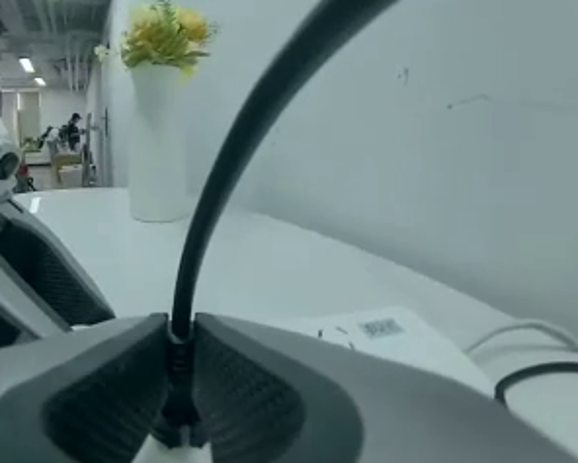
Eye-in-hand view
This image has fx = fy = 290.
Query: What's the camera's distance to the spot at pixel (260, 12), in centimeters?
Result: 49.0cm
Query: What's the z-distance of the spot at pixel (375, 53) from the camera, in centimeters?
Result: 34.8cm
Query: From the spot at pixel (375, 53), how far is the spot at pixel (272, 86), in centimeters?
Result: 36.6cm
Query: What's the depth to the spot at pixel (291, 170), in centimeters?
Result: 49.9cm
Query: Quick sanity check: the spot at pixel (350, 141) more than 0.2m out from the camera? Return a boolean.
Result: true
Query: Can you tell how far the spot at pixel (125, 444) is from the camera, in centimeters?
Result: 7.9cm
